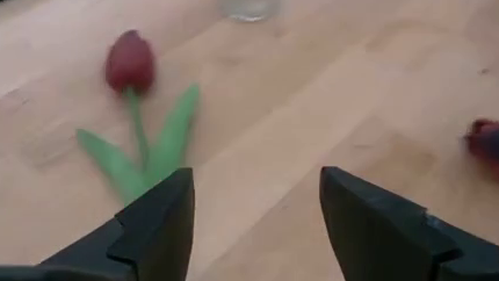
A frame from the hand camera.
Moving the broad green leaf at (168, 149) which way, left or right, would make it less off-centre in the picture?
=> right
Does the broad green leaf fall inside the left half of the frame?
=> yes
